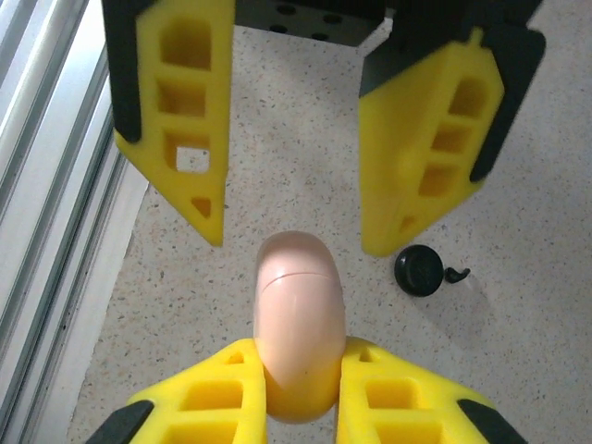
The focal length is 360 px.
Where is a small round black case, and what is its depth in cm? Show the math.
Position in the image: (421, 270)
Endpoints: (415, 296), (438, 255)
Span in the image = sqrt((438 - 415)**2 + (296 - 255)**2) = 47 px
Physical span ~ 4.5 cm
Depth = focal length * physical span / span in the image = 360 * 4.5 / 47 = 34.5 cm
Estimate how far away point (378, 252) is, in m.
0.11
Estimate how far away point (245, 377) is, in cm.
7.1
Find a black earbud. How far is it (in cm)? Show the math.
Position in the image: (455, 272)
Endpoints: (444, 275), (467, 275)
Span in the image = 467 - 444 = 23 px
Physical span ~ 2.4 cm
Depth = focal length * physical span / span in the image = 360 * 2.4 / 23 = 37.6 cm
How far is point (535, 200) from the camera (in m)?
0.42
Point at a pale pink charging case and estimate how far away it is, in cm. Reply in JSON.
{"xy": [294, 305], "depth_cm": 7.7}
